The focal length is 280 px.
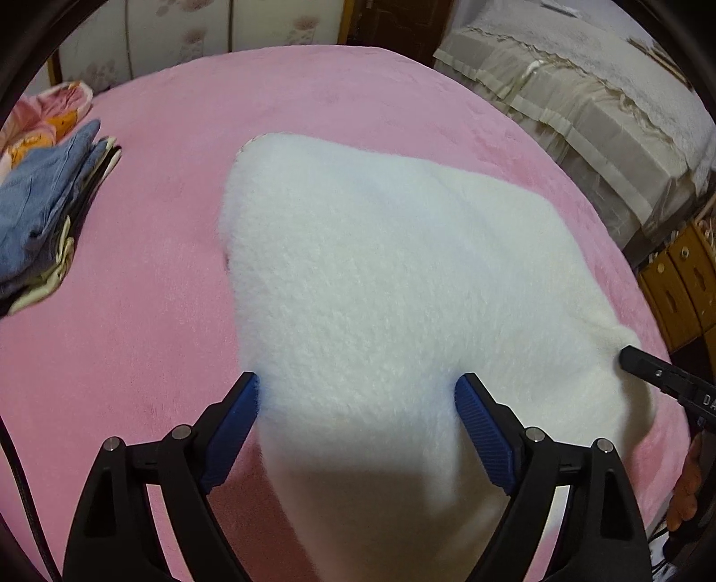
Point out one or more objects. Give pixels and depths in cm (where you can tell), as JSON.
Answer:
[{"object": "beige lace-trimmed cover", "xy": [581, 103]}, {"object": "white fleece garment", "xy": [385, 286], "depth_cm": 11.5}, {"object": "pink plush bedspread", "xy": [134, 349], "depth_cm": 13.4}]

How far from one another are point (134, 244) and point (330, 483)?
0.752 ft

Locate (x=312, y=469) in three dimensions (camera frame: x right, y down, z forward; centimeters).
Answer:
(-1.6, 6.1, 8.8)

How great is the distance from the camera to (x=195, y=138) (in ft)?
0.947

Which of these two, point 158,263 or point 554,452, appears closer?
point 554,452

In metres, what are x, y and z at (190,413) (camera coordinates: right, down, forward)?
(-0.092, 0.061, 0.125)

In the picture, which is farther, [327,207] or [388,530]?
[327,207]

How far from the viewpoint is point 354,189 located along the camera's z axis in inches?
5.66

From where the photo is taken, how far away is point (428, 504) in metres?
0.086

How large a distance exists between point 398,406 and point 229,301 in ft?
0.417

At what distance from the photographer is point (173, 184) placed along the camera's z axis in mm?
234

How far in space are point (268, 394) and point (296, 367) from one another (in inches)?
0.67

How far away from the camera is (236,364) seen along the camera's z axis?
0.479ft

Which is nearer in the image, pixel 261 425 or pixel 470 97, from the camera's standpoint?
pixel 261 425

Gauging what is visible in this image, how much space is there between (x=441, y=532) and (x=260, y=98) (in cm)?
58.0

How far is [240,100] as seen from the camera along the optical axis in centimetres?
36.4

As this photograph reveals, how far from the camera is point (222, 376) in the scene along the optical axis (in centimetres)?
14.0

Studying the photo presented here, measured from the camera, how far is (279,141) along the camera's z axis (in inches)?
5.97
